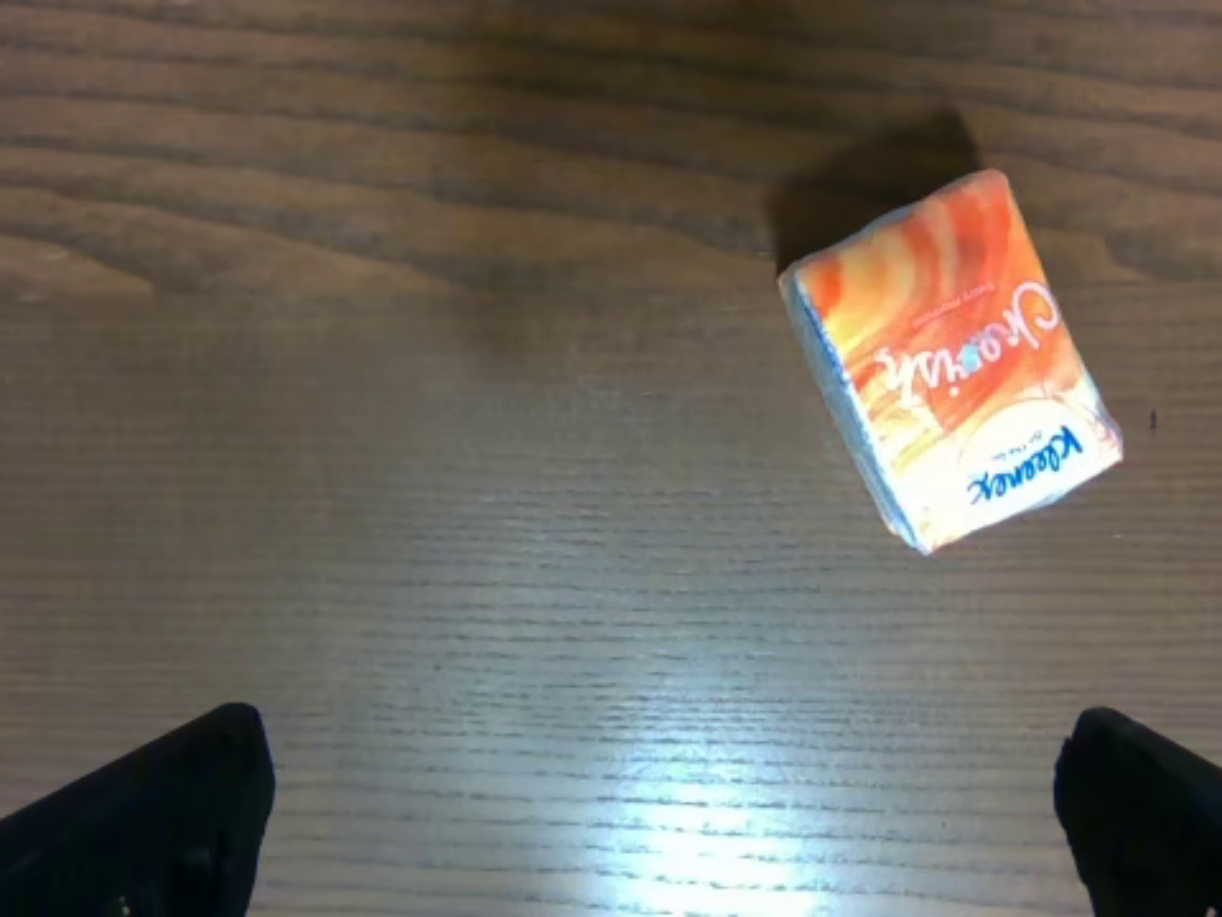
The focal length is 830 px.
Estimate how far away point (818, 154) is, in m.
0.20
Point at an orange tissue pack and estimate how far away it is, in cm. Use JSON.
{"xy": [958, 390], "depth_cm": 18.1}
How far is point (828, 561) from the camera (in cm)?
21.8
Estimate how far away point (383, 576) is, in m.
0.22
